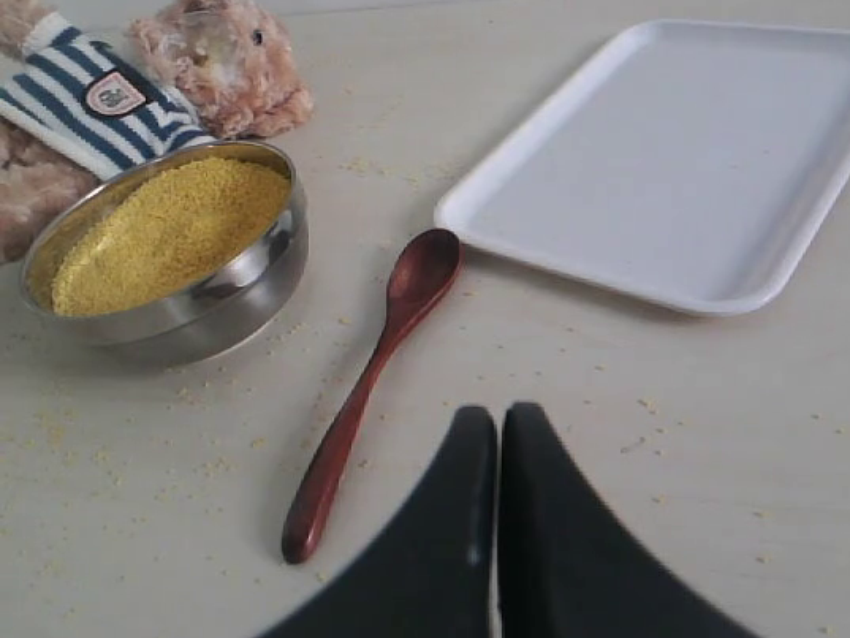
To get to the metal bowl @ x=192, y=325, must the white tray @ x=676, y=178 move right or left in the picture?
Left

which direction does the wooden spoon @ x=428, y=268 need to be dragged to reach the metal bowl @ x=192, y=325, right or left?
Left

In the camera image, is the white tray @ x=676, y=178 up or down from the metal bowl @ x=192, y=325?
Up

